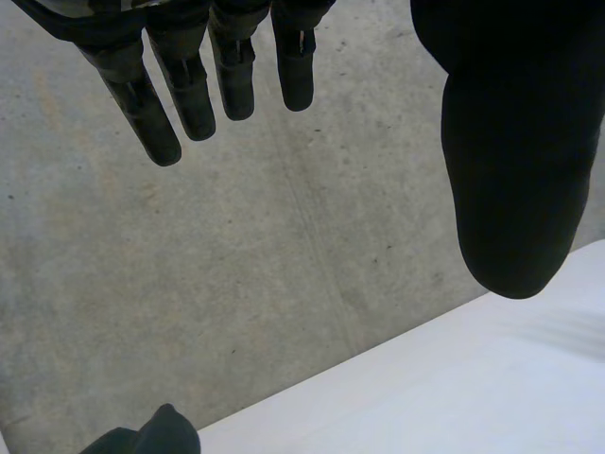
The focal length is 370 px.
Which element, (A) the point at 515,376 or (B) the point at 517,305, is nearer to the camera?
(A) the point at 515,376

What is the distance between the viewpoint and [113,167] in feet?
2.03

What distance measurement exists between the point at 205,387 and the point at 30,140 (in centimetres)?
49.8

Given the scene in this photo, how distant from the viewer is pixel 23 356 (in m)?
0.58

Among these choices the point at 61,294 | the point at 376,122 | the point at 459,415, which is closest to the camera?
the point at 459,415

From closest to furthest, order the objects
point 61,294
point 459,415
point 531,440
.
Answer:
point 531,440 < point 459,415 < point 61,294

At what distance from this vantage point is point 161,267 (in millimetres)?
630

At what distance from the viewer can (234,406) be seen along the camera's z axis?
648 mm

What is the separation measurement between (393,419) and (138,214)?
50.0 centimetres

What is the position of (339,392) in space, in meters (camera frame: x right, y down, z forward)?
(0.058, 0.257, 0.586)

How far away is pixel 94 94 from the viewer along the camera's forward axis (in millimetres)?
616

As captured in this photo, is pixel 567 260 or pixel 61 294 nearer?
pixel 61 294

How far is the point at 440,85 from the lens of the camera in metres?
0.77

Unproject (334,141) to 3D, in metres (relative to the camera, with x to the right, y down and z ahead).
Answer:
(0.059, -0.170, 0.711)

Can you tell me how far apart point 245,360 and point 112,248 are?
29.7cm

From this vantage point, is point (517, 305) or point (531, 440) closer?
point (531, 440)

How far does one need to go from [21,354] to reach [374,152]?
2.282 feet

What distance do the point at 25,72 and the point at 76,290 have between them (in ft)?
1.19

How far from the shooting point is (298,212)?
27.14 inches

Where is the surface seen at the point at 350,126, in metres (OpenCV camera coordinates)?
(0.091, -0.202, 0.720)

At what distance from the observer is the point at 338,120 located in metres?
0.71

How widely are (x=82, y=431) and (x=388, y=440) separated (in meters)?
0.49

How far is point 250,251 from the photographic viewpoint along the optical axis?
2.184 ft
